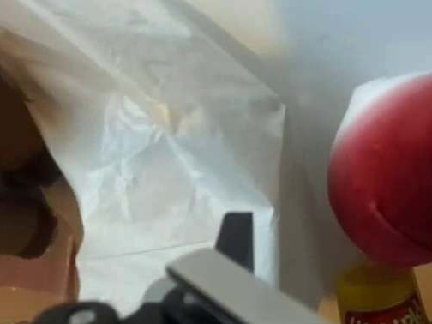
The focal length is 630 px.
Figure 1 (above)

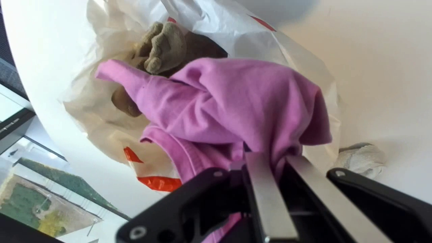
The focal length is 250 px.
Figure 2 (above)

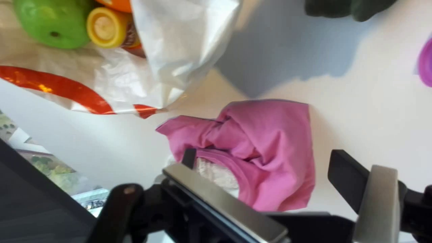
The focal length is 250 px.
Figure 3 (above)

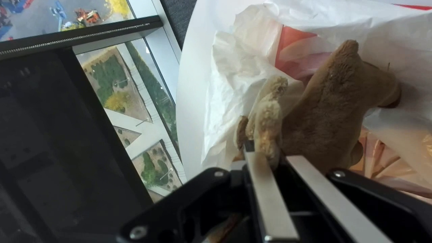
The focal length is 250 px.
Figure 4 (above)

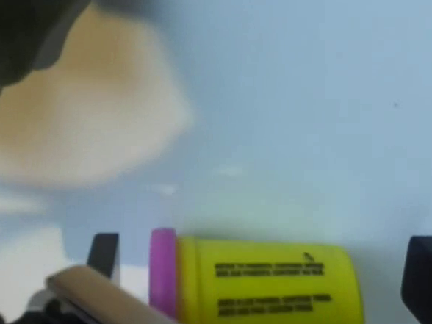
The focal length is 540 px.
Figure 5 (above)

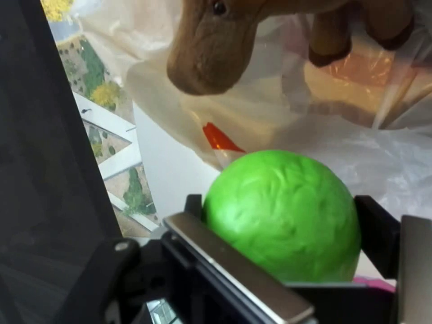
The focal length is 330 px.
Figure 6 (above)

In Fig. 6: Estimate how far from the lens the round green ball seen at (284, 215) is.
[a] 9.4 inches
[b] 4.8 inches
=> b
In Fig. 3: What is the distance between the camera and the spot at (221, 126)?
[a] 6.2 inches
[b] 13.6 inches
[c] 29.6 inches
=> b
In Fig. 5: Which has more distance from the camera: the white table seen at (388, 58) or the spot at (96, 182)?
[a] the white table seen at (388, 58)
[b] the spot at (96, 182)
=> b
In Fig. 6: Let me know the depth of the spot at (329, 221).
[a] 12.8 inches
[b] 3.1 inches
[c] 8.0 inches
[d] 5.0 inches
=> d
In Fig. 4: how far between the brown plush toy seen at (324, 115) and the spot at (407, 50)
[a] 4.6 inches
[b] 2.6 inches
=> a
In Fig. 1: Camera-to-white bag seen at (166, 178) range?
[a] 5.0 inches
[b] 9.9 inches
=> b
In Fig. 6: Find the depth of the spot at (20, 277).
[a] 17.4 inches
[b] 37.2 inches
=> b
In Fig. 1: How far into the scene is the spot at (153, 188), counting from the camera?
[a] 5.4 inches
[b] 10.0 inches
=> b
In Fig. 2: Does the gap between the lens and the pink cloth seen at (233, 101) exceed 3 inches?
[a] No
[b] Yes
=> b
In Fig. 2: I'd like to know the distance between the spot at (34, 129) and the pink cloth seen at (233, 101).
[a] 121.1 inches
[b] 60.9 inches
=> b
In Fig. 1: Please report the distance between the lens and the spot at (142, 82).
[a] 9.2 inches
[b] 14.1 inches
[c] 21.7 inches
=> a
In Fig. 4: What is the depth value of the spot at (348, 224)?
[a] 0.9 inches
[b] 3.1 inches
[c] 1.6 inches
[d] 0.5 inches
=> b
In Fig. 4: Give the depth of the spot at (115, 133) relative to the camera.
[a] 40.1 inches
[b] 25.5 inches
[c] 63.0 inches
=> a
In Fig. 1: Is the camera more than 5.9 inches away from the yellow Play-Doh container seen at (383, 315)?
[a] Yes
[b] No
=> a
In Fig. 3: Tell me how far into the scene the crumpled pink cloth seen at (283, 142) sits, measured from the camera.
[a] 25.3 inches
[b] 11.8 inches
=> b
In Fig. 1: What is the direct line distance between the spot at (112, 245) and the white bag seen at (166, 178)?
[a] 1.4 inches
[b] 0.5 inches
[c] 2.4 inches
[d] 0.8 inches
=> a
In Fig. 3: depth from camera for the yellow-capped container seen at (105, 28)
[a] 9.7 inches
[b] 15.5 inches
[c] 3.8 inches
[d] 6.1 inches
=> a
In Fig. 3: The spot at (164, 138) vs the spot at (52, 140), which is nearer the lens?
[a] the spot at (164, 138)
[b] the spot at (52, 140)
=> a
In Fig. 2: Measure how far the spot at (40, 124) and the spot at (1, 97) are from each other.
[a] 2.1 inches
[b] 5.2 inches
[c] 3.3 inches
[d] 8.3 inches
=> d
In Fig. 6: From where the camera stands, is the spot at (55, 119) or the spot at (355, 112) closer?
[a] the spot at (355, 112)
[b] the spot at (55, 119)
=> a
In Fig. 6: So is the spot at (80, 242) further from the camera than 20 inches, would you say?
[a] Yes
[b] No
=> a
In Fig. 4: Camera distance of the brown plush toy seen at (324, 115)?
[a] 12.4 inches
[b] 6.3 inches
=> b
